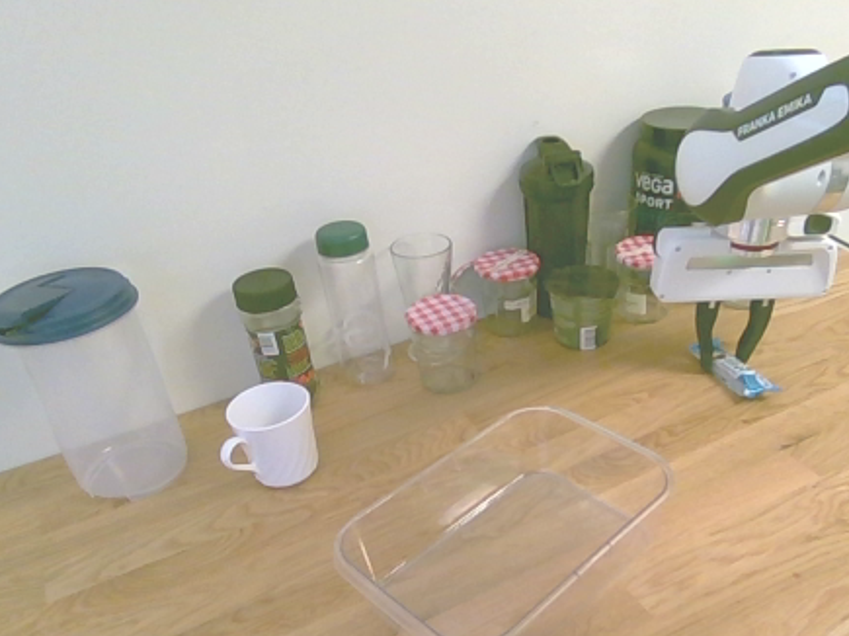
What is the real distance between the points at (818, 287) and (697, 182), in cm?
27.0
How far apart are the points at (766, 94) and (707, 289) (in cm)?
20.6
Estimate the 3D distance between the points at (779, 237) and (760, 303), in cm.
9.5
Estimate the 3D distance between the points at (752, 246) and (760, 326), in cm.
11.3
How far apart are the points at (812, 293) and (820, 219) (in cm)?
9.4
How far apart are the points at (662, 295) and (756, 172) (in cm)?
24.9
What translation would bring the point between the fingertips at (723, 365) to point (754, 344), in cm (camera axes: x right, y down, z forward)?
2.8, -2.3, -2.8
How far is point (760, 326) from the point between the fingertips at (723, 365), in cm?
6.6
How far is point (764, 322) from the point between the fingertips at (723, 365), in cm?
7.2
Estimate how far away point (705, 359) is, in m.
0.898
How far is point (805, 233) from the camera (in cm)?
78.7
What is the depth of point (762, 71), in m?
0.698
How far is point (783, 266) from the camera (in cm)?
82.6
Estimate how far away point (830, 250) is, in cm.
81.0
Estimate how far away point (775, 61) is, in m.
0.690
